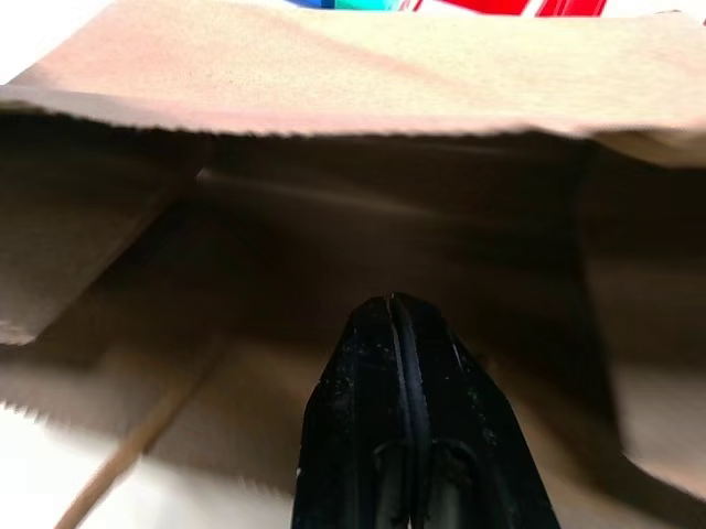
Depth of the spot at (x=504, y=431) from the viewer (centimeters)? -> 6.2 cm
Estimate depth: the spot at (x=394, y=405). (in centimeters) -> 6.2 cm
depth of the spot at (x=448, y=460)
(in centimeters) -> 5.9 cm
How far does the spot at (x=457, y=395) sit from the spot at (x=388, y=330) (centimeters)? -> 1.4 cm
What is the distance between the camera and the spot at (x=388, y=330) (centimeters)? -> 6.8 cm
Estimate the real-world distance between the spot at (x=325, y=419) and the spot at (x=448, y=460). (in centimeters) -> 1.8 cm
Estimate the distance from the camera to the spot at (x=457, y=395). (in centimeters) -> 6.6 cm
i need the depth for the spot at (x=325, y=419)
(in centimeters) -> 5.8 cm
